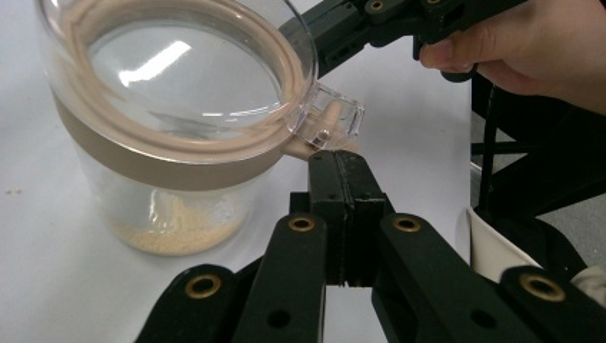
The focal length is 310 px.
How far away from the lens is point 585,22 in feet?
0.50

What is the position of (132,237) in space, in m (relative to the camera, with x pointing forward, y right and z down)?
(0.150, -0.083, 0.032)

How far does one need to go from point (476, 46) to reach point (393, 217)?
0.393ft

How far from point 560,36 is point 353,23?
0.11 m

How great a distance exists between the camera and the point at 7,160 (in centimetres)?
14.9

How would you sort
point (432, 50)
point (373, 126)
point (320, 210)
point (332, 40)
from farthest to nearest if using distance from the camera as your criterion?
point (373, 126) > point (432, 50) > point (332, 40) > point (320, 210)

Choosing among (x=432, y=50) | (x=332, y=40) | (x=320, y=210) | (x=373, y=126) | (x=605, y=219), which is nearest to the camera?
(x=320, y=210)

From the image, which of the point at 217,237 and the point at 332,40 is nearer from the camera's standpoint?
the point at 332,40

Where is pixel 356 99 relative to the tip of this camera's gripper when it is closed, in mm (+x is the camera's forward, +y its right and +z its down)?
(160, 37, -65)

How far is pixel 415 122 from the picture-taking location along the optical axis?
0.29 metres

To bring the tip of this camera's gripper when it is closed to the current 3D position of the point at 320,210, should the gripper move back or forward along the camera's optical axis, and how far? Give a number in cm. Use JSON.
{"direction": "back", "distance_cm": 3.1}

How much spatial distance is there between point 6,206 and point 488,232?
0.958 ft

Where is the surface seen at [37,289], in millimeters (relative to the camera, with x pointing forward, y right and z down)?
(129, -111, 49)

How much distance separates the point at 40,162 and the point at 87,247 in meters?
0.05

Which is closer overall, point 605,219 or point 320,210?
point 320,210

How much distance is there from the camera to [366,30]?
133 mm

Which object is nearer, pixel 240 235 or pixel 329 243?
pixel 329 243

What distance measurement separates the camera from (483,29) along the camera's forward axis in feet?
0.47

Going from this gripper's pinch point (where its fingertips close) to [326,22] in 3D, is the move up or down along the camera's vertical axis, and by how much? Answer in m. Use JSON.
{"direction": "up", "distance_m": 0.066}

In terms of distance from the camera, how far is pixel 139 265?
14.8 cm

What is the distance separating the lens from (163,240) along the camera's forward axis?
155 millimetres

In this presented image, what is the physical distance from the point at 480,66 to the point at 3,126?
26.6 cm

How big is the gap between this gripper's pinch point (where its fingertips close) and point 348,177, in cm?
2.2

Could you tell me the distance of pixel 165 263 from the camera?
0.15m

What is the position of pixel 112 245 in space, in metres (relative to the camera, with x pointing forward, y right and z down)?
(0.148, -0.091, 0.035)

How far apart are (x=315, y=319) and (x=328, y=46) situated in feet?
0.38

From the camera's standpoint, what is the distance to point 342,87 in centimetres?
27.2
